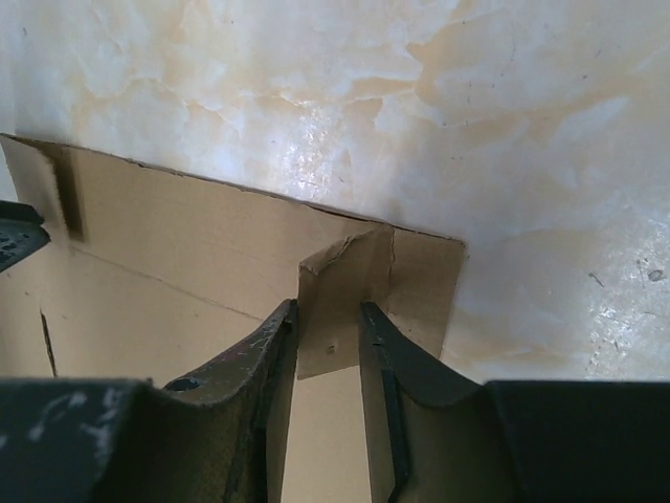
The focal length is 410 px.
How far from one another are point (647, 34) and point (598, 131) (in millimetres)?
24

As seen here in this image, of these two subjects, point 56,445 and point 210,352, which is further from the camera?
point 210,352

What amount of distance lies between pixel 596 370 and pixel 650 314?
2.4cm

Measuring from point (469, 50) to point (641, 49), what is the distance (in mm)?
42

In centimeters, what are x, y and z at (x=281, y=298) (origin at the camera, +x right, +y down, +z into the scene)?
(-2.3, 1.9, 17.8)

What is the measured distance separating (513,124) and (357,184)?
2.11 inches

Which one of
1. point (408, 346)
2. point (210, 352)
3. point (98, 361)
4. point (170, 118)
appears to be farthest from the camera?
point (98, 361)

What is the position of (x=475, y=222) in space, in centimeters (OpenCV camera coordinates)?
(4.6, -1.0, 13.2)

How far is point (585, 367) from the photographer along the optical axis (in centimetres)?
13.2

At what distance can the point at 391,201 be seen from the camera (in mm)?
143

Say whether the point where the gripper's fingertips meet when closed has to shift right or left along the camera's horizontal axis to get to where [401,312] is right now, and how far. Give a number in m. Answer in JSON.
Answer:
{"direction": "right", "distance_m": 0.029}

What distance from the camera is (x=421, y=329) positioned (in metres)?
0.153

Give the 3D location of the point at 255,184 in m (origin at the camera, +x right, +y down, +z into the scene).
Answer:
(-0.032, -0.028, 0.165)

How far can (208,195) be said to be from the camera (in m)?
0.177

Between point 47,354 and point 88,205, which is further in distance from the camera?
point 47,354

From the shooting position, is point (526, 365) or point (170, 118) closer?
point (526, 365)

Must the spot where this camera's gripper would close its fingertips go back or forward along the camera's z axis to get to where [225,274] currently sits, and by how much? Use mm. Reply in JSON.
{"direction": "forward", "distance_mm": 39}

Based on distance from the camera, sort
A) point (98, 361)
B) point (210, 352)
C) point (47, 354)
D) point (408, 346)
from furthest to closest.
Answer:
point (47, 354)
point (98, 361)
point (210, 352)
point (408, 346)

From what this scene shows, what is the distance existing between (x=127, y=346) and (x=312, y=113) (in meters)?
0.184

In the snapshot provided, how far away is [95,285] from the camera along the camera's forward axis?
23.7cm

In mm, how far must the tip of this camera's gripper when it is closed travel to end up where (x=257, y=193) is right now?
56

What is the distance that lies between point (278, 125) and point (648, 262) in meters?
0.126

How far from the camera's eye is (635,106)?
4.14 inches

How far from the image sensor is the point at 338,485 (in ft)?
0.658

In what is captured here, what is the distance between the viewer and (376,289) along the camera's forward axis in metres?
0.152

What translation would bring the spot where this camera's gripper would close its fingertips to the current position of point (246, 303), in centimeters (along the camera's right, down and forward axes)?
(-3.7, 0.2, 4.0)

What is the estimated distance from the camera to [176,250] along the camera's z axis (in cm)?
19.8
